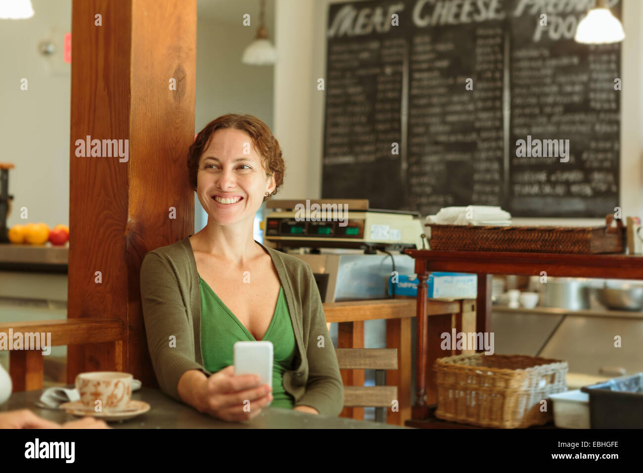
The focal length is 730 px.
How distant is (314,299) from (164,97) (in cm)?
63

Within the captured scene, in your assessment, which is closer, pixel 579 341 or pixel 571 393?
pixel 571 393

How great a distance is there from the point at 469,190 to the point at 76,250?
3.12 meters

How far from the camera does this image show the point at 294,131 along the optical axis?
501 cm

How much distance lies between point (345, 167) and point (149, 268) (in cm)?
346

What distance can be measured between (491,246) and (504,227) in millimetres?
80

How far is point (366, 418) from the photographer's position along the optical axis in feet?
10.1

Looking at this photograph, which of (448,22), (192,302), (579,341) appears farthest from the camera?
(448,22)

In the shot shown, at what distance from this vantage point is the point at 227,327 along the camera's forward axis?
5.32 feet

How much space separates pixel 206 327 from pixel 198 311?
0.04 m

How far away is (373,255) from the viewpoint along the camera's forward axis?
106 inches

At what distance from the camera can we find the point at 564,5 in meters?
4.33

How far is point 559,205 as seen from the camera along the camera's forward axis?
4262mm

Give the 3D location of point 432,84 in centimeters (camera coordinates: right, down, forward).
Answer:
(72, -99, 474)

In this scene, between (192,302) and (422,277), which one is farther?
(422,277)

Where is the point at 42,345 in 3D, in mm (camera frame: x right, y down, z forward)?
(-603, 235, 1578)

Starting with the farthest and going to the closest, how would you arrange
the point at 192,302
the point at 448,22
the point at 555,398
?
the point at 448,22, the point at 555,398, the point at 192,302

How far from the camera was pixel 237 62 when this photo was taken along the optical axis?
4793 mm

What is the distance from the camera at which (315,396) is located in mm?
1596

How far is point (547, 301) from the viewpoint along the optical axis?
3.84 meters

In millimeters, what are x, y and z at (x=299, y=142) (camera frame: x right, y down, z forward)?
(-153, -653, 5062)
